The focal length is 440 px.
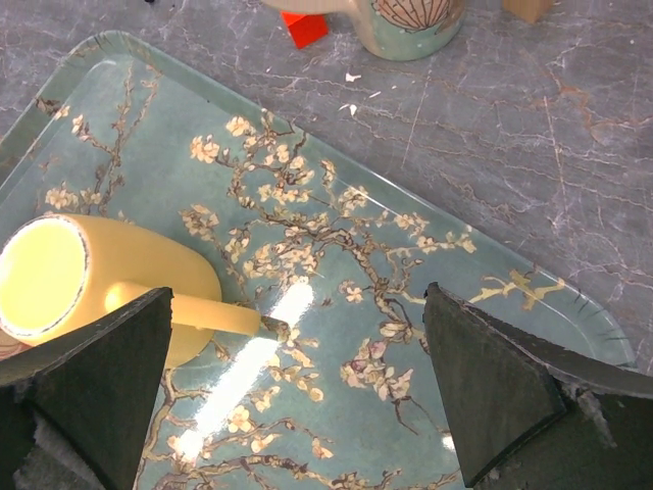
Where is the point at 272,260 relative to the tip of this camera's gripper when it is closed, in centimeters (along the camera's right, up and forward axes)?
(-2.4, 0.7, 12.7)

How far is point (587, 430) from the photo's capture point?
6.7 centimetres

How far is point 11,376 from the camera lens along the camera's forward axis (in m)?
0.073

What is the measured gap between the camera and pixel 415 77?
0.294 m

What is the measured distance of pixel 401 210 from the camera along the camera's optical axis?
0.873 ft

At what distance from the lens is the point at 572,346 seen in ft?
0.751

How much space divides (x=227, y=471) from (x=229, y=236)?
5.55 inches

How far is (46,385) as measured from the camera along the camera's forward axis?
0.073 m

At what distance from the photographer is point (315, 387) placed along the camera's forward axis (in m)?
0.250

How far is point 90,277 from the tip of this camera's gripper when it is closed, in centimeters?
9.7

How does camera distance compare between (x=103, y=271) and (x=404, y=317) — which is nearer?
(x=103, y=271)

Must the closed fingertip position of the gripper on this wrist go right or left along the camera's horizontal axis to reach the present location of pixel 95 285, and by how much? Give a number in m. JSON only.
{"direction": "left", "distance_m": 0.089}

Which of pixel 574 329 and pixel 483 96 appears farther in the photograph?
pixel 483 96

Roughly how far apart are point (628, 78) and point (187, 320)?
27.9 centimetres

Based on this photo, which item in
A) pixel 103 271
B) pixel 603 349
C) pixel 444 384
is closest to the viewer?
pixel 444 384

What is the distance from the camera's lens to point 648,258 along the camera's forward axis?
23.7 centimetres

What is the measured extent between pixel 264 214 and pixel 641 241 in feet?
0.694

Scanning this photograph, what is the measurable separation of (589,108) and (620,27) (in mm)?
56

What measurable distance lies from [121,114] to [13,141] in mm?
97

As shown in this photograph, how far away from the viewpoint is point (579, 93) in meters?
0.267

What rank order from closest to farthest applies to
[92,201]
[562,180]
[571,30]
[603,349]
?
[603,349], [562,180], [571,30], [92,201]

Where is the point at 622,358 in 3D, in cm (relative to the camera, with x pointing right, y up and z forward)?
(13.8, -5.3, 21.2)

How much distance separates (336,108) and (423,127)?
0.061m

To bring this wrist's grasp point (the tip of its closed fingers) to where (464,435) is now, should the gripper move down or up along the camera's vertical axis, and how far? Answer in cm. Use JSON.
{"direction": "down", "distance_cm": 3.2}

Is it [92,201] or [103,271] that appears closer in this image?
[103,271]

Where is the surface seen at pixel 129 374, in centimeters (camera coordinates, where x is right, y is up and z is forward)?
(-5.0, -3.2, 10.8)

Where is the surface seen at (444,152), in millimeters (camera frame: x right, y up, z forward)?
(72, 57, 276)
